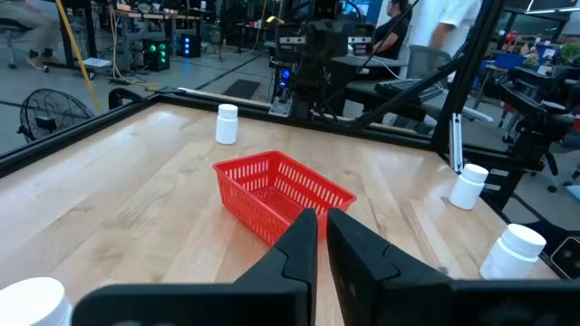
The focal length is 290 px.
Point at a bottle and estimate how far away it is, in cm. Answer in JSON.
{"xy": [227, 126], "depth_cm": 55.9}
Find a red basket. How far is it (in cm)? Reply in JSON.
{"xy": [270, 186], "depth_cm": 44.7}
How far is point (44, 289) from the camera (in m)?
0.169
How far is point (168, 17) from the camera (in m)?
4.089
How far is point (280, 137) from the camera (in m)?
0.650
